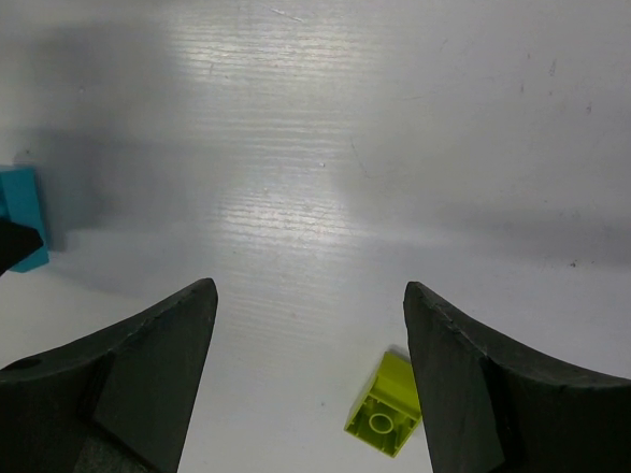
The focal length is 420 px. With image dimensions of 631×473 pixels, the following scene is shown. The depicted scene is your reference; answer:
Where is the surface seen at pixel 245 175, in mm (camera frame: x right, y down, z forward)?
(-38, -33, 230)

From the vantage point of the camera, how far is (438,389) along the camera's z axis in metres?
0.102

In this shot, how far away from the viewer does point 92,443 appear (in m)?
0.072

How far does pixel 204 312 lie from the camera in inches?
5.37

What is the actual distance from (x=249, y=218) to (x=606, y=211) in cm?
17.5

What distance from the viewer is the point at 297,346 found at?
0.837 feet

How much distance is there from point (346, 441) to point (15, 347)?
268 mm

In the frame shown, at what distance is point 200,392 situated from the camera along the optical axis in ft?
0.955

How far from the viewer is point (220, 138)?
0.747 ft

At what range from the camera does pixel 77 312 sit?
0.987 ft

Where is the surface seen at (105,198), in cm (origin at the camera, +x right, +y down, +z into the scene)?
(-13.0, -2.4, 26.3)

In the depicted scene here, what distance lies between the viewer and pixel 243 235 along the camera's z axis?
0.794ft

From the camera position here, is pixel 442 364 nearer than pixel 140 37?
Yes

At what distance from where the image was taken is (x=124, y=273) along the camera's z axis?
277 millimetres

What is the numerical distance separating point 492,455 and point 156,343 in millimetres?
73

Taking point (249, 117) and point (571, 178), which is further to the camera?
point (249, 117)

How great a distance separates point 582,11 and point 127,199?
24.9 centimetres

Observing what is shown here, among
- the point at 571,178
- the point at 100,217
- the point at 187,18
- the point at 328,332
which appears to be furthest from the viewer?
the point at 100,217

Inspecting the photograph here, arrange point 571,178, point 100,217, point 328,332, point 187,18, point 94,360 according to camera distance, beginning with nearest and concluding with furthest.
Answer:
point 94,360 < point 571,178 < point 187,18 < point 328,332 < point 100,217

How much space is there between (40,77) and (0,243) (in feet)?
0.327

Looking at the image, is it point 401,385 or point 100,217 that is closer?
point 401,385

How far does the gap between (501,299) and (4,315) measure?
35.3 cm

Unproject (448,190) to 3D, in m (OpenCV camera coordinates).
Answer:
(0.064, -0.022, 0.202)
